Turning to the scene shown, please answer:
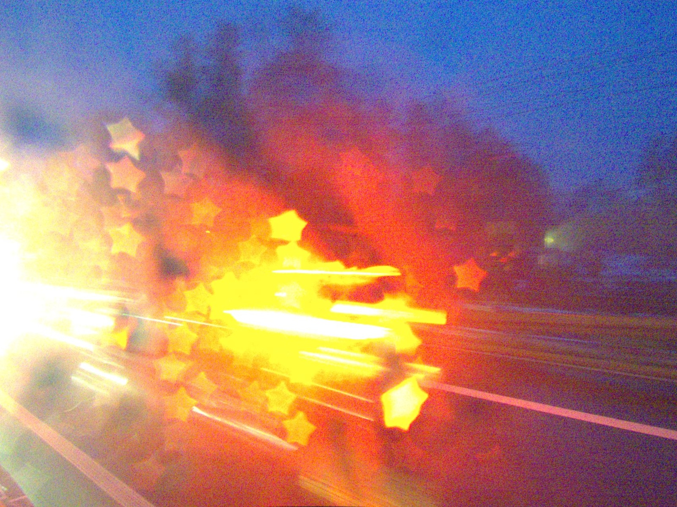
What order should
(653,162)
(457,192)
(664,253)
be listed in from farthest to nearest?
(653,162)
(664,253)
(457,192)

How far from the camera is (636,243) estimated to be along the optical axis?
71.6m

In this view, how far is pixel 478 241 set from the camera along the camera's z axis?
77.4ft

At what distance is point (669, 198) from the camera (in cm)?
6801

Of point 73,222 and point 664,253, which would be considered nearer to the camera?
point 73,222

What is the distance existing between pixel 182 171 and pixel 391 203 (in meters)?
22.6

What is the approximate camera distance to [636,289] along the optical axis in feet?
187

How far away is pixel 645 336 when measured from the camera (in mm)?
6234

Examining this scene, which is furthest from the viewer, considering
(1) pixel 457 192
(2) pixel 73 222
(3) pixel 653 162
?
(3) pixel 653 162

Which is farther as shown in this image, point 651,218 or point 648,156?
point 648,156

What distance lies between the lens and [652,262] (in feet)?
228

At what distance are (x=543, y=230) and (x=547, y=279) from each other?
17914 millimetres

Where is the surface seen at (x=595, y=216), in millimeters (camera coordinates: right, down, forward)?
(40410, -5582, 68439)

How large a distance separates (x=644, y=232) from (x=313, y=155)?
87597 mm

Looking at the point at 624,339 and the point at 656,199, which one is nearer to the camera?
the point at 624,339

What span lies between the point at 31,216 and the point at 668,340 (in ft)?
302

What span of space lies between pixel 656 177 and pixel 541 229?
29.7 metres

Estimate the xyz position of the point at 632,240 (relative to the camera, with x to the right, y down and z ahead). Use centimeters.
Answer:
(4839, -211, 7214)

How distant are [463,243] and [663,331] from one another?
59.1ft

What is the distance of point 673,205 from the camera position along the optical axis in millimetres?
66503

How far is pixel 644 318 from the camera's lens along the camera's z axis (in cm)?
622

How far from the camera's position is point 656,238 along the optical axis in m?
69.0

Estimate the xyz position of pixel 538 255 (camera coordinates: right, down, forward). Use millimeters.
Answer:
(24678, 294, 53525)
